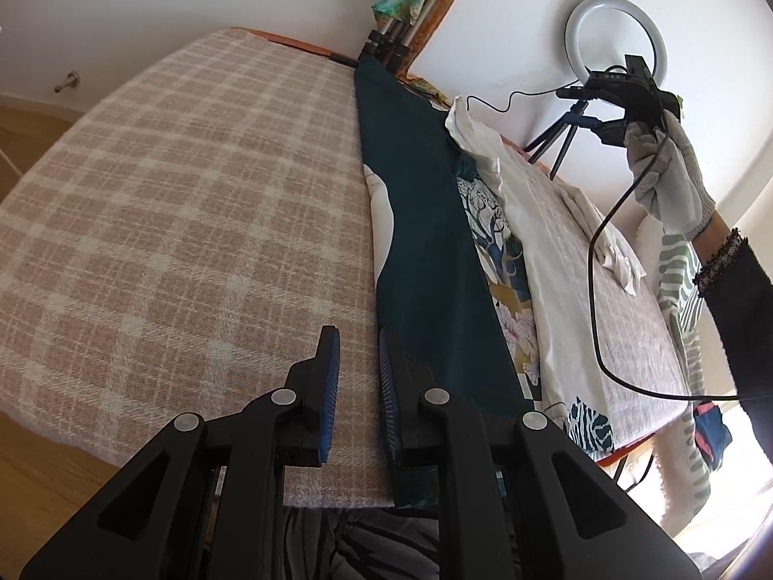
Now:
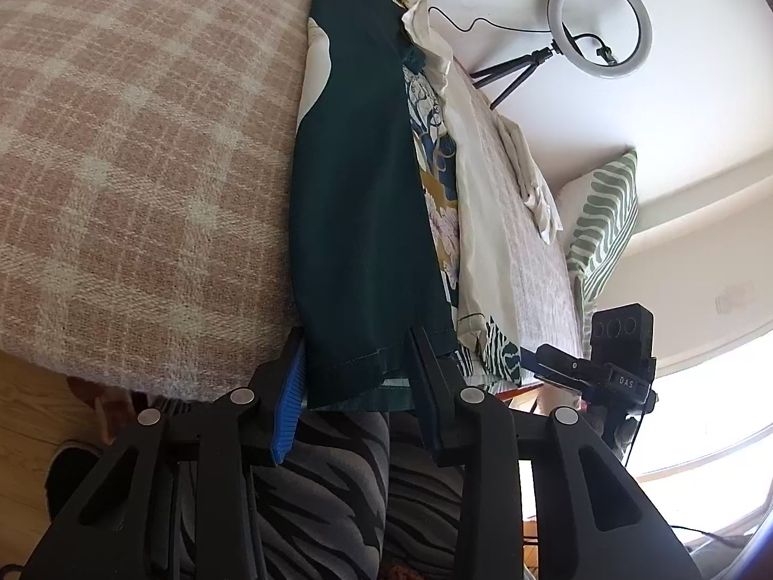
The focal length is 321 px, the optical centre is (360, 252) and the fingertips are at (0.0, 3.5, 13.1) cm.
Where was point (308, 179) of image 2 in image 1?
[393, 332]
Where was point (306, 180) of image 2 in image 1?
[391, 333]
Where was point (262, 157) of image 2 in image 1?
[352, 318]
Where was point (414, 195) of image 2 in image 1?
[486, 313]
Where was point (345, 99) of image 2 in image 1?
[411, 240]
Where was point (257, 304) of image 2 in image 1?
[364, 435]
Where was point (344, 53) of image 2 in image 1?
[401, 191]
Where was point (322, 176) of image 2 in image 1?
[404, 325]
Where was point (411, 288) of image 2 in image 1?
[491, 400]
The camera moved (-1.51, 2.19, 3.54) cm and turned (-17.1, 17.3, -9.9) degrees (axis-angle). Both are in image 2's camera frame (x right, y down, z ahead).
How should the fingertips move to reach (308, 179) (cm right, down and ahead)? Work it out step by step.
Match in image 1: (393, 332)
Lens distortion: too large to triangulate
Depth by eye ≈ 14.1 cm
Right of the camera = (x − centre x) × depth / focal length = (308 − 360) × 14.1 / 321 = -2.3 cm
Down from the camera = (y − centre y) × depth / focal length = (179 − 252) × 14.1 / 321 = -3.2 cm
Offset = (right, down, depth) − fingertips = (-2.3, -3.2, 14.1) − (0.0, 3.5, 13.1) = (-2.3, -6.7, 1.0) cm
Between the fingers? no
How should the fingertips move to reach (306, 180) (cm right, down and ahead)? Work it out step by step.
Match in image 1: (391, 333)
Lens distortion: too large to triangulate
Depth by eye ≈ 14.1 cm
Right of the camera = (x − centre x) × depth / focal length = (306 − 360) × 14.1 / 321 = -2.4 cm
Down from the camera = (y − centre y) × depth / focal length = (180 − 252) × 14.1 / 321 = -3.2 cm
Offset = (right, down, depth) − fingertips = (-2.4, -3.2, 14.1) − (0.0, 3.5, 13.1) = (-2.4, -6.7, 1.0) cm
Between the fingers? no
